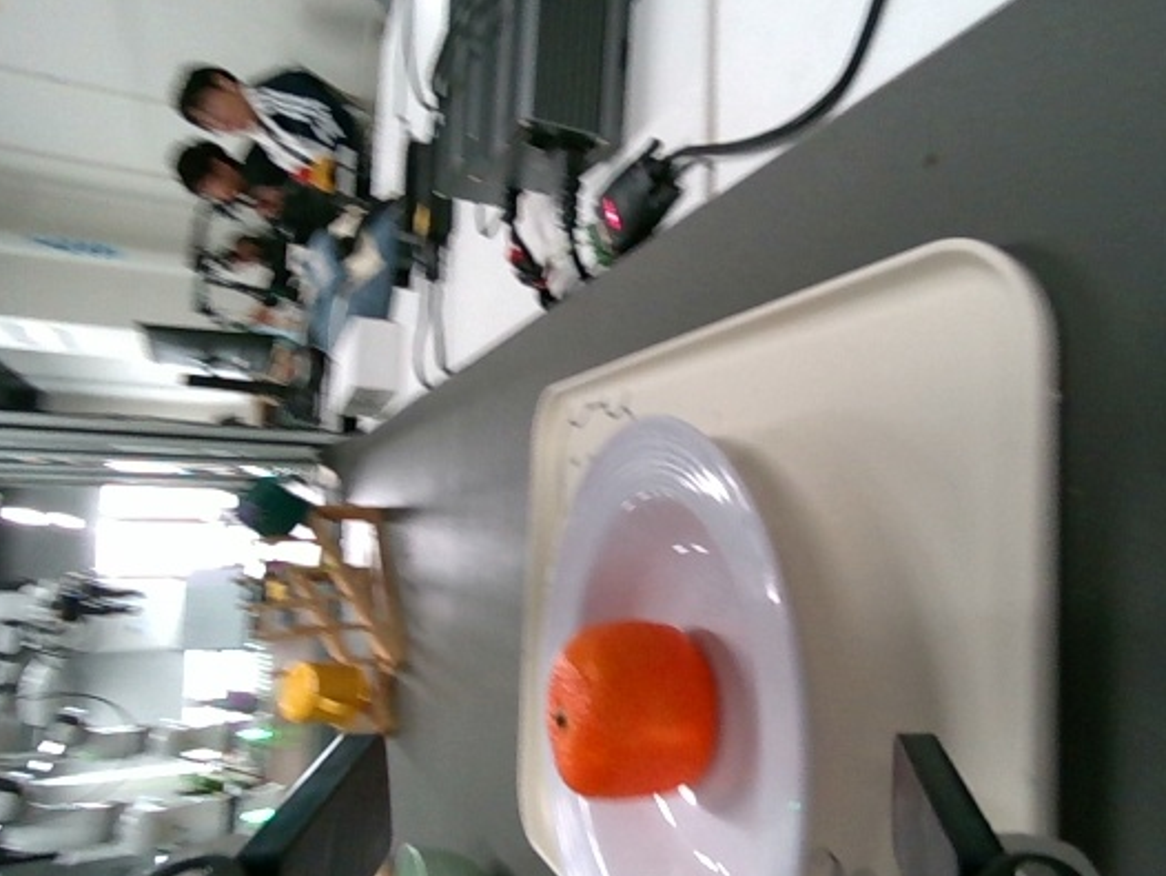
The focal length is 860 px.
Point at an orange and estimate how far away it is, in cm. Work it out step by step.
Location: (632, 706)
Edges: (633, 619), (633, 797)
Apparent span = 797 − 619 = 178 px
Actual span ≈ 6.6 cm
Depth = focal length × actual span ÷ apparent span = 860 × 6.6 ÷ 178 = 31.9 cm
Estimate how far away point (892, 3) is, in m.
0.29
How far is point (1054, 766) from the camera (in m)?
0.20
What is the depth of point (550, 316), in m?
0.56
